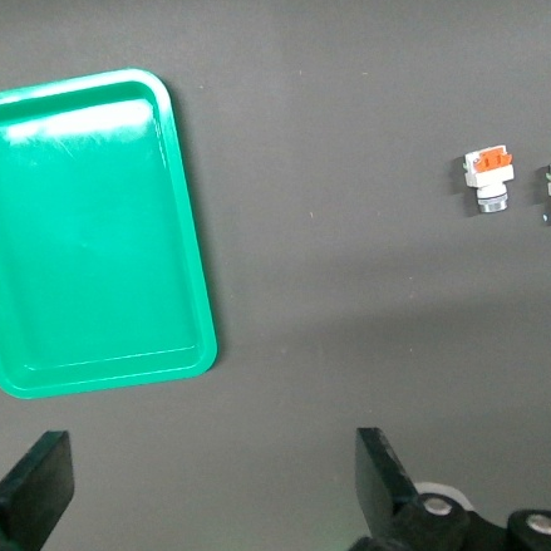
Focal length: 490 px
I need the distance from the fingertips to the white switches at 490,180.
44.0 centimeters
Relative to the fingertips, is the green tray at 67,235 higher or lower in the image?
higher
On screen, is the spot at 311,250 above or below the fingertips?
above
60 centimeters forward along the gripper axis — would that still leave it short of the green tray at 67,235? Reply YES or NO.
NO
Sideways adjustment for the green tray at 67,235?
left by 19.1 centimeters
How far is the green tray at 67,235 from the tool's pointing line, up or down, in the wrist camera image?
up by 7.6 centimeters
